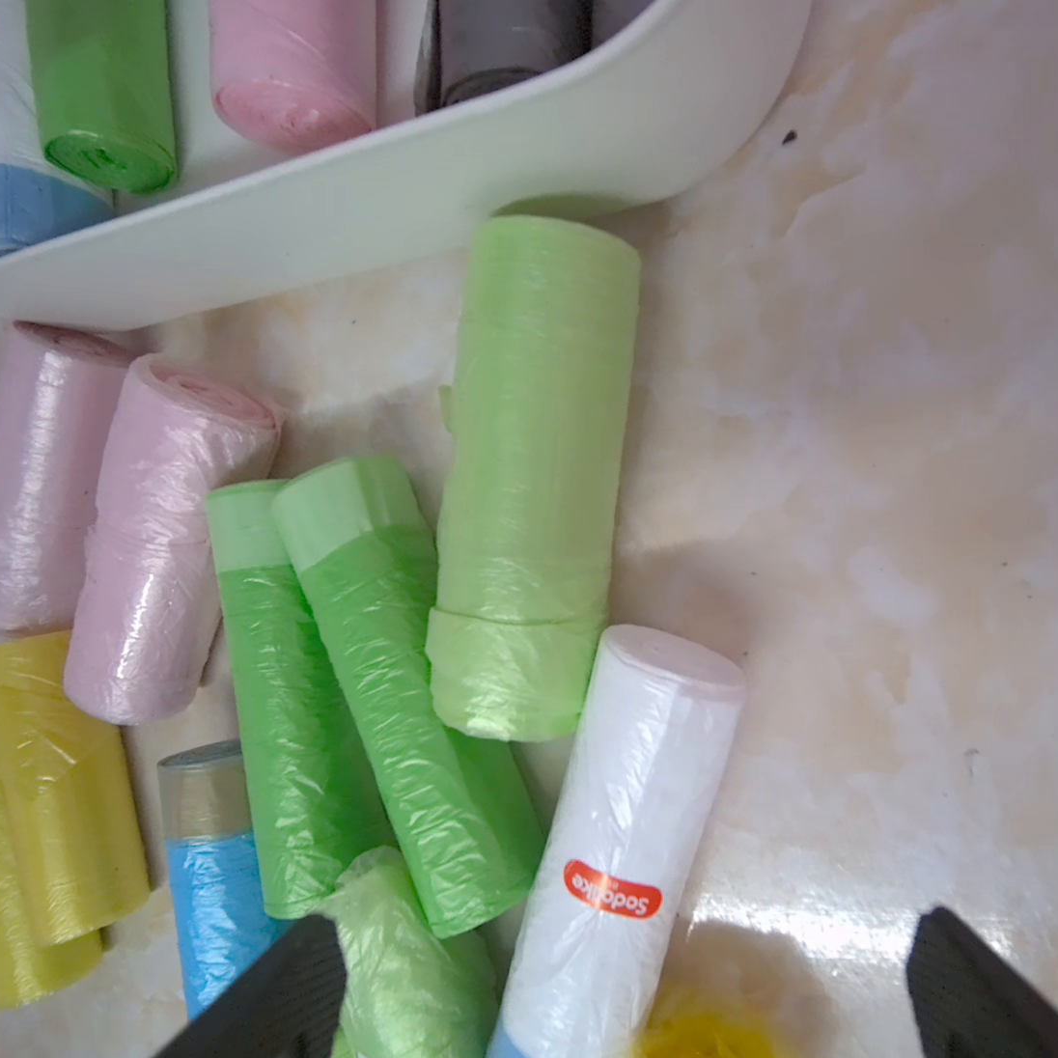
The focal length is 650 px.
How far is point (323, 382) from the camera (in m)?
0.262
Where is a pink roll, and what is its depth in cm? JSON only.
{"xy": [193, 436], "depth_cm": 23.6}
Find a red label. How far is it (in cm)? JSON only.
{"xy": [612, 895], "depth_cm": 18.1}
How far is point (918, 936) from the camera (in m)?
0.094
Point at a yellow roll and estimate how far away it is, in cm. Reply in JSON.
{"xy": [58, 754], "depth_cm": 29.1}
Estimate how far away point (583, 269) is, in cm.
17.3
